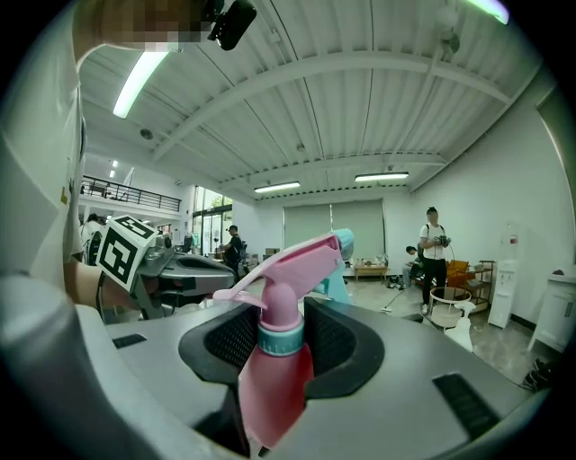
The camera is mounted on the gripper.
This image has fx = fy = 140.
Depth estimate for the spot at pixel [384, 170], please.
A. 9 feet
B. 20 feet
A
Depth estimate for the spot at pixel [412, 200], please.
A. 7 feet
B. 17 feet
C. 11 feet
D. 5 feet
C
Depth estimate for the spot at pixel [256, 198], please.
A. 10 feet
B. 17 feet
B
